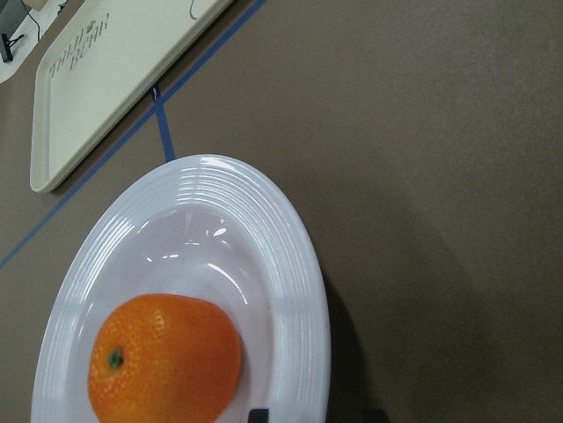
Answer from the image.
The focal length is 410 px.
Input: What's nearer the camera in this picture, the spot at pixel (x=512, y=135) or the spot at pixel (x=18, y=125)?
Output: Should be the spot at pixel (x=512, y=135).
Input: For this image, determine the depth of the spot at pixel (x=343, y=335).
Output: 7.5 inches, roughly.
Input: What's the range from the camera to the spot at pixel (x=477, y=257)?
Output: That's 6.6 inches.
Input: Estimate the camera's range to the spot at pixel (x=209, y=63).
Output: Estimated at 13.1 inches.
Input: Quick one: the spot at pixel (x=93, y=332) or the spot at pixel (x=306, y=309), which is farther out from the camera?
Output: The spot at pixel (x=93, y=332) sits farther back.
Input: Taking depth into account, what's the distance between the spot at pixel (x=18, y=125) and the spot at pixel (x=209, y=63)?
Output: I'd say 15.7 inches.
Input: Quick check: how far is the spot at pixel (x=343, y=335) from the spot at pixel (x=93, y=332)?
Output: That's roughly 6.4 inches.
